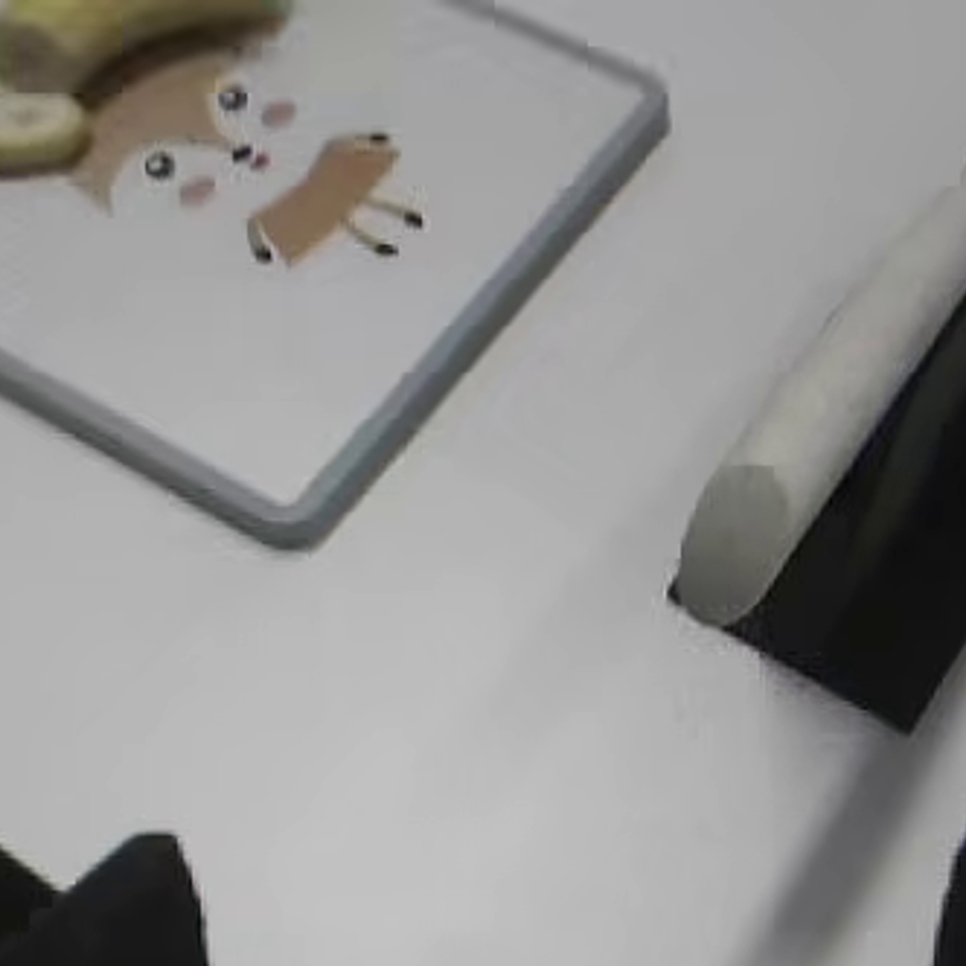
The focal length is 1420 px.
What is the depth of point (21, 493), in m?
0.418
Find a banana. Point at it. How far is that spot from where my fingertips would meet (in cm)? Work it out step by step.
Where the fingertips would meet: at (579, 943), depth ≈ 12.1 cm
Banana: at (21, 132), depth ≈ 46.6 cm
Ahead = object depth - fingertip depth = 46.6 - 12.1 = 34.5 cm
Right of the fingertips ≈ -18.4 cm
Down from the fingertips ≈ -19.1 cm
Distance = sqrt(ahead^2 + right^2 + down^2) = sqrt(34.5^2 + (-18.4)^2 + (-19.1)^2) = 43.5 cm
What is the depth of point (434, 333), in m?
0.443
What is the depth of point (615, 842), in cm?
37.2
